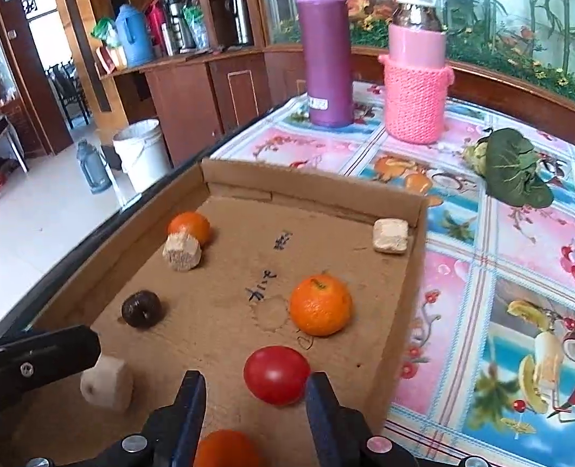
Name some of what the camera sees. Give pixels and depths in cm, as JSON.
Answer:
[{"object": "purple flask", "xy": [324, 50], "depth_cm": 37.3}, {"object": "pink knitted bottle", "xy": [416, 82], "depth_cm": 33.3}, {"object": "tomato", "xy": [276, 375], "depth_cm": 14.4}]

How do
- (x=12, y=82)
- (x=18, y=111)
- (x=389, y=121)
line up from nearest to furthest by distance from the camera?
(x=389, y=121) → (x=12, y=82) → (x=18, y=111)

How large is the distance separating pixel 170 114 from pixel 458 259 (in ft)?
5.33

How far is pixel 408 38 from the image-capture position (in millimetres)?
310

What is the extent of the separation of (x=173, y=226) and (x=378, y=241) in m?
0.15

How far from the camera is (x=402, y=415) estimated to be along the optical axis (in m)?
0.15

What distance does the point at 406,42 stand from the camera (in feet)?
1.03

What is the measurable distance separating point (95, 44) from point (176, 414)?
212.8 cm

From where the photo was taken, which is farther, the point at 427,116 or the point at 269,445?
the point at 427,116

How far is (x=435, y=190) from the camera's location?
30.6 cm

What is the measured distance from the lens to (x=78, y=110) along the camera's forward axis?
3.62 metres

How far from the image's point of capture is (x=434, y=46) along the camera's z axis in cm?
30.6

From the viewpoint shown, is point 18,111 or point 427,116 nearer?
point 427,116

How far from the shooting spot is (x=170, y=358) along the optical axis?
0.593 ft

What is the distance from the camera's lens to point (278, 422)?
5.84 inches

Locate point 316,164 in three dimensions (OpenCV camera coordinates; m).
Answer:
(0.032, -0.074, 0.353)

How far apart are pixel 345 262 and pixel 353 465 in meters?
0.17

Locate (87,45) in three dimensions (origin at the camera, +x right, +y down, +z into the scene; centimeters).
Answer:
(-116.3, -124.1, 155.9)
